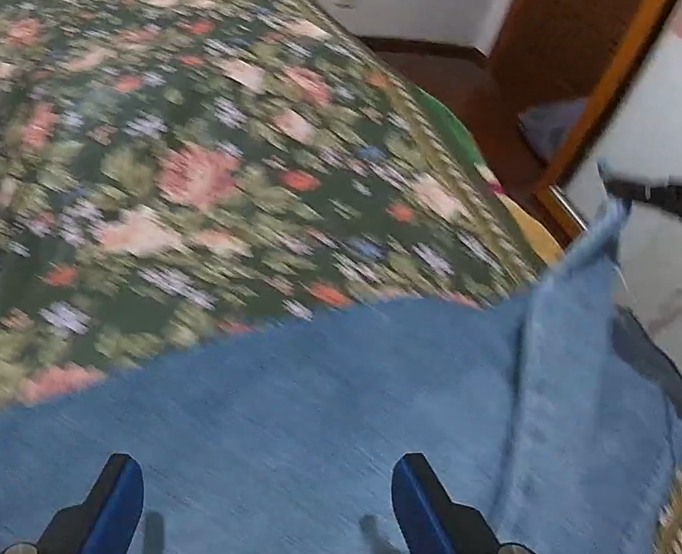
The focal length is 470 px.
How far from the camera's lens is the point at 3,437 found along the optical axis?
0.135m

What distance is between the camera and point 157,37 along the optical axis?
1.435 ft

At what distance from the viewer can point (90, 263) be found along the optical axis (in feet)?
0.833

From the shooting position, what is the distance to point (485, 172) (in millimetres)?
519

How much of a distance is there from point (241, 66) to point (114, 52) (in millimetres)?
136

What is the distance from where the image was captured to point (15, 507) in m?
0.120

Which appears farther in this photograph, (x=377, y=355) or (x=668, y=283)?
(x=668, y=283)

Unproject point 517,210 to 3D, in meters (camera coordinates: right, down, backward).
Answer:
(0.192, -0.076, -0.484)

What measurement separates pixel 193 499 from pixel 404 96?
474mm

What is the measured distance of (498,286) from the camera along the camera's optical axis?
1.241ft

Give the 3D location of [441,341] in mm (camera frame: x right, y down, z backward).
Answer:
(52, 32, -235)

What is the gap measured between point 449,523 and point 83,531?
0.223 ft

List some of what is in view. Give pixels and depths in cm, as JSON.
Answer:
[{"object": "floral bed cover", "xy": [190, 157], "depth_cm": 33.6}]

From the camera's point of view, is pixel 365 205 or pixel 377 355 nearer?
pixel 377 355

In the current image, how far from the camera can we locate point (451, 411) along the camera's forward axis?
0.656ft

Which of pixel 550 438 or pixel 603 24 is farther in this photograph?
pixel 603 24

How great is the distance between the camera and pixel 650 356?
0.366 metres

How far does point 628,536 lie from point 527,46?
7.446 feet
